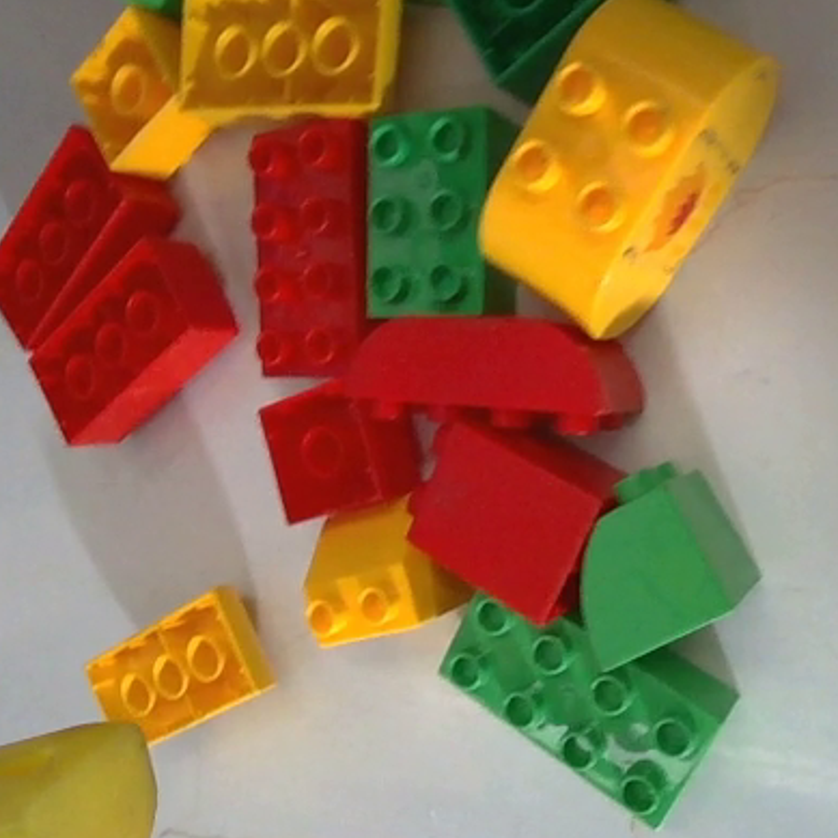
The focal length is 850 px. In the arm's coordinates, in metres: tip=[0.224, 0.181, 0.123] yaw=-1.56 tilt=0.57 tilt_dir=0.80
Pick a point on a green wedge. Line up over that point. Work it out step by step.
Green wedge: pixel (666, 563)
Spot straight below the gripper: (696, 608)
Gap right in the picture ≈ -0.006 m
Gap up in the picture ≈ 0.009 m
Picture right, in the arm's axes = (cos(yaw), sin(yaw)) = (cos(-1.56), sin(-1.56)) = (0.011, -1.000)
Picture up, in the arm's axes = (-sin(yaw), cos(yaw)) = (1.000, 0.011)
Move = gap right × picture right + gap up × picture up = -0.006 × (0.011, -1.000) + 0.009 × (1.000, 0.011) = (0.009, 0.006) m
Target = tip + move = (0.224, 0.181) + (0.009, 0.006) = (0.233, 0.187) m
Distance to move = √(0.009² + 0.006²) = 0.011 m
Lined up before moving (within 0.02 m)? 0.011 < 0.02, so yes
